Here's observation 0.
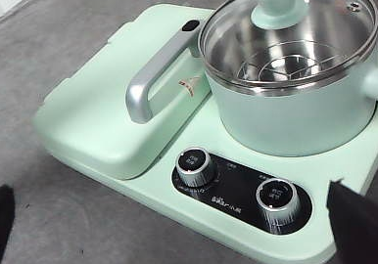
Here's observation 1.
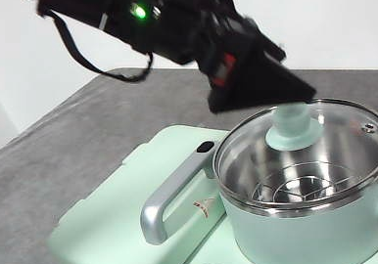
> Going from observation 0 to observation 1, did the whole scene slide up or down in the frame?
down
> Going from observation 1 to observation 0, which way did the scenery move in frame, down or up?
up
